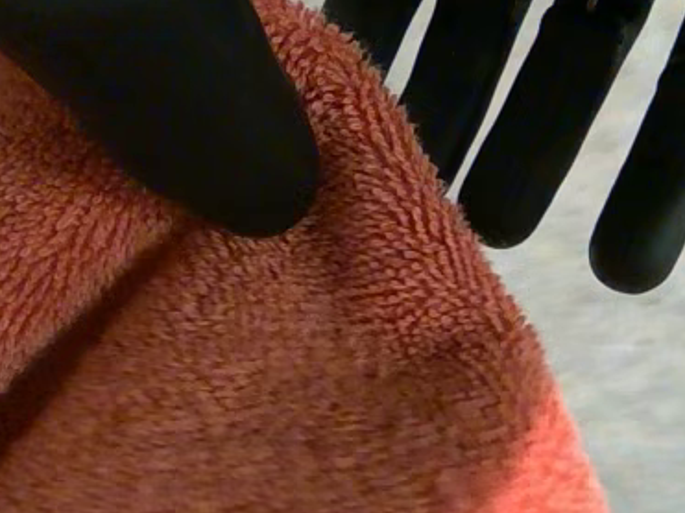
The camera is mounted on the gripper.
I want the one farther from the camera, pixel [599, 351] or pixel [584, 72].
Pixel [599, 351]
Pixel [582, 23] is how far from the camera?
4.9 in
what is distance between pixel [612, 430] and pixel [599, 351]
2.3 in
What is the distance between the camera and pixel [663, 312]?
19.0 in
